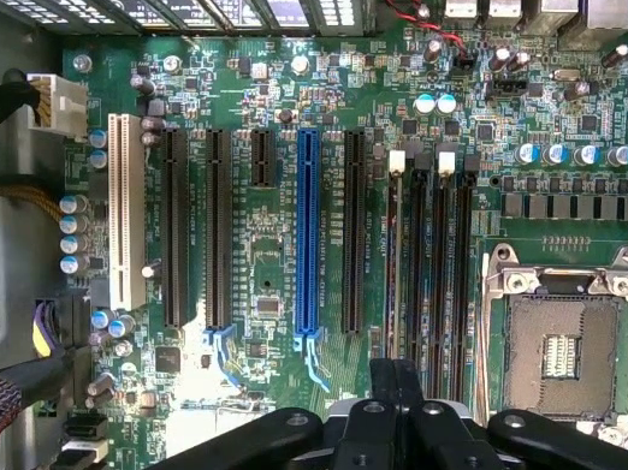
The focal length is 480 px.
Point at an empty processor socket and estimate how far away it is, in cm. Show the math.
Position in the image: (562, 346)
Edge pixels: (509, 354), (613, 360)
Span in the image = √((613 − 509)² + (360 − 354)²) = 104 px
Actual span ≈ 4.8 cm
Distance from the camera = focal length × actual span ÷ span in the image = 480 × 4.8 ÷ 104 = 22.2 cm
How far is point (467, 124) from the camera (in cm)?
21.1
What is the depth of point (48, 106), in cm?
19.0
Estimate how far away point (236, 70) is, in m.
0.214
